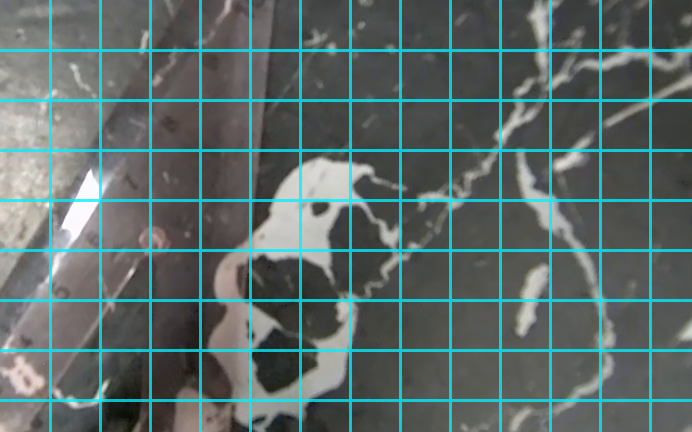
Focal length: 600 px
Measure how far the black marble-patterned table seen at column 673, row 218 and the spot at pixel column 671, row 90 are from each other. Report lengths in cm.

1.8 centimetres

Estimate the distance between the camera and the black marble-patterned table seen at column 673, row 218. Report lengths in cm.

10.0 centimetres

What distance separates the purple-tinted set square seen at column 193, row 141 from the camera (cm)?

8.2 centimetres

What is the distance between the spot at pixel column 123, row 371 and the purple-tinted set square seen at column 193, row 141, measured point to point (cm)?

3.7 centimetres

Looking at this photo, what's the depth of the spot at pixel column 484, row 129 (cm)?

9.0 centimetres

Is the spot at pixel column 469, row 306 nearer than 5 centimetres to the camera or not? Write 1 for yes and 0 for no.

0

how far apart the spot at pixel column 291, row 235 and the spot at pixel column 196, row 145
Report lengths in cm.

1.9 centimetres

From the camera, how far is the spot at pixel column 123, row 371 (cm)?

9.4 centimetres

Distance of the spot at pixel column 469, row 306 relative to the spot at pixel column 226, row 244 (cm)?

3.8 centimetres

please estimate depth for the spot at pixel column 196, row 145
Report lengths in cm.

8.2 centimetres

